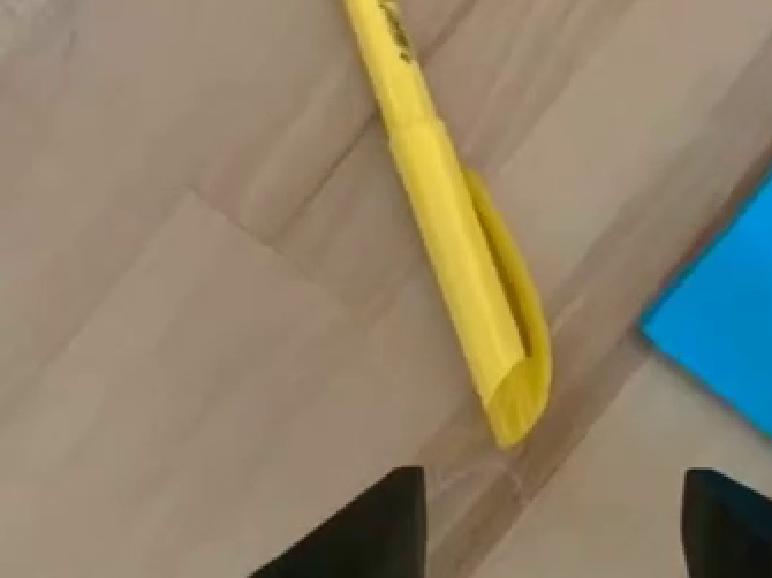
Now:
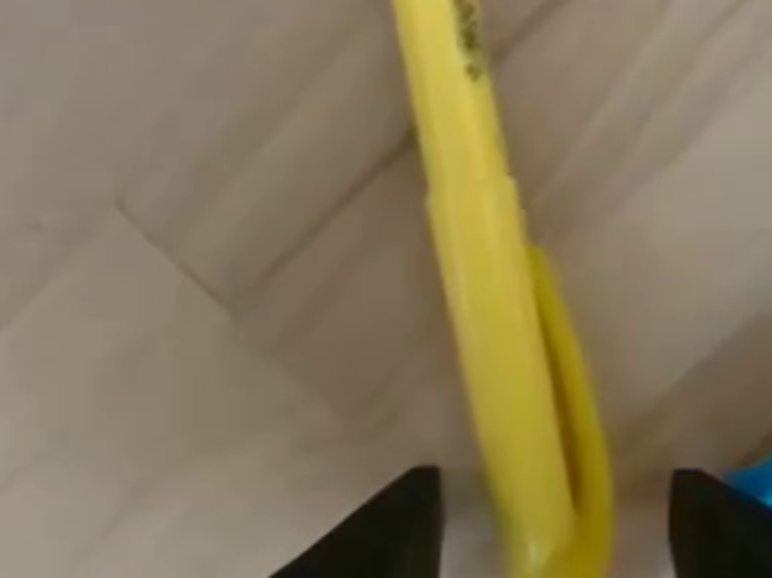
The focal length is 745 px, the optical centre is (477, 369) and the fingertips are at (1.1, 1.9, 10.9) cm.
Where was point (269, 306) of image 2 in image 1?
[295, 239]
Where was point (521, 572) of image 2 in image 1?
[488, 393]
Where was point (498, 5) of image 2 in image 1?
[422, 26]
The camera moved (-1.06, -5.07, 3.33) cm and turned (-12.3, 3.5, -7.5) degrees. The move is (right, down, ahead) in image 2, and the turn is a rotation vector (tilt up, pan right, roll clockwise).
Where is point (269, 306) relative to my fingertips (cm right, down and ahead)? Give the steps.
Match in image 1: (295, 239)
Lens distortion: small
Corrected for the turn = (295, 239) rotated by (12.3, -3.5, 7.5) degrees = (263, 33)
Disparity in y = 33 - 306 = -273 px
Pixels from centre = 33 - 369 = -336 px
Depth = (focal length * move down - pixels from centre * move ahead) / disparity = (745 * (-5.07) - (-336) * 3.33) / (-273) = (-3777.15 - (-1118.88)) / (-273) = -2658.27 / (-273) = 9.7 cm
Right of the camera = (x - centre x) * depth / focal length = (269 - 477) * 9.7 / 745 = -2.7 cm
Down from the camera = (y - centre y) * depth / focal length = (306 - 369) * 9.7 / 745 = -0.8 cm
From the fingertips = (right, down, depth) - fingertips = (-2.7, -0.8, 9.7) - (1.1, 1.9, 10.9) = (-3.8, -2.7, -1.2) cm
If I closed now, would that point be between the fingertips? no
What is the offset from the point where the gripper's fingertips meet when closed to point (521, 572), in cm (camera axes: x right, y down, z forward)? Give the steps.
Match in image 1: (488, 393)
Lens distortion: small
Corrected for the turn = (488, 393) rotated by (12.3, -3.5, 7.5) degrees = (450, 230)
Disparity in y = 230 - 572 = -342 px
Pixels from centre = 230 - 369 = -139 px
Depth = (focal length * move down - pixels from centre * move ahead) / disparity = (745 * (-5.07) - (-139) * 3.33) / (-342) = (-3777.15 - (-462.87)) / (-342) = -3314.28 / (-342) = 9.7 cm
Right of the camera = (x - centre x) * depth / focal length = (521 - 477) * 9.7 / 745 = 0.6 cm
Down from the camera = (y - centre y) * depth / focal length = (572 - 369) * 9.7 / 745 = 2.6 cm
From the fingertips = (right, down, depth) - fingertips = (0.6, 2.6, 9.7) - (1.1, 1.9, 10.9) = (-0.5, 0.7, -1.2) cm
If I closed now, would that point be between the fingertips? yes
